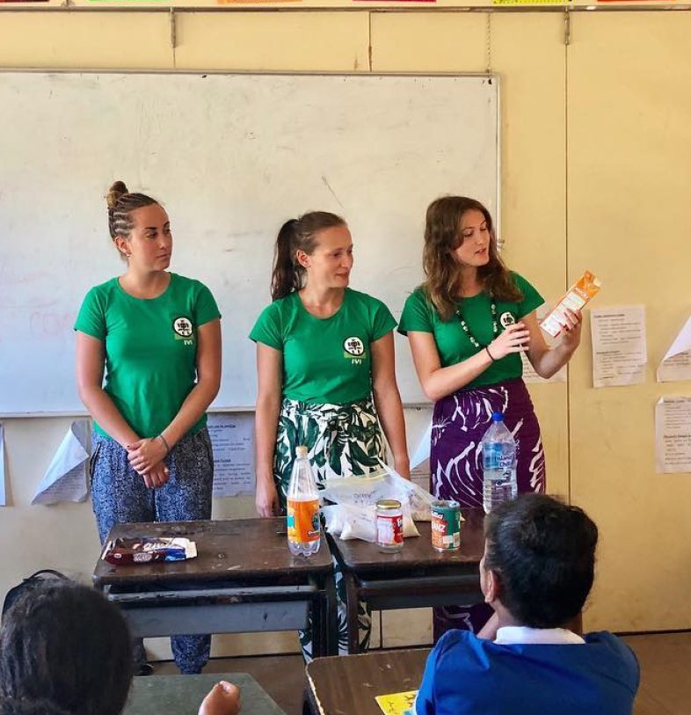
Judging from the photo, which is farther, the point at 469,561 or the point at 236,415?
the point at 236,415

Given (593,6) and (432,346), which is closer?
(432,346)

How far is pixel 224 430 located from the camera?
10.5 feet

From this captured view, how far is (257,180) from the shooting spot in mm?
3089

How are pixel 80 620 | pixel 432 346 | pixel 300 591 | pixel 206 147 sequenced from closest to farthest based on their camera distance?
1. pixel 80 620
2. pixel 300 591
3. pixel 432 346
4. pixel 206 147

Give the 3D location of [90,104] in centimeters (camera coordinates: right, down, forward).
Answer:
(-94, -93, 298)

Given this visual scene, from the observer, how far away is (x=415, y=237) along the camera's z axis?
3.19m

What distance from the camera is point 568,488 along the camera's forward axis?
3.42m

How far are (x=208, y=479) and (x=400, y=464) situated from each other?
62 centimetres

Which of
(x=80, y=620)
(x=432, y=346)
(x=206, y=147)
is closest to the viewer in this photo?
(x=80, y=620)

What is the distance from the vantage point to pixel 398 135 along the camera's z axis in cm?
314

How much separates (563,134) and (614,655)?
242 centimetres

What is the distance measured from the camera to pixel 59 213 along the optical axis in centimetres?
301

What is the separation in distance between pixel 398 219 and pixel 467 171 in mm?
328

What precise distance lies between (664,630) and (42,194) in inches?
119

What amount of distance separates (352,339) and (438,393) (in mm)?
310

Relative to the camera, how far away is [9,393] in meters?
3.06

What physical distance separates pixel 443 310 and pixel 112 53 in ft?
5.23

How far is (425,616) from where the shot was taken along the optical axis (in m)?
3.37

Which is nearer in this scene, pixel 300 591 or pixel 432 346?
pixel 300 591

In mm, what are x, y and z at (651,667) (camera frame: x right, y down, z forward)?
(1153, 1167, 3200)

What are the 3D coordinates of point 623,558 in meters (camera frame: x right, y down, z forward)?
(1.15, 0.83, 3.48)

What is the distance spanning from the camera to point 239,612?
6.29ft
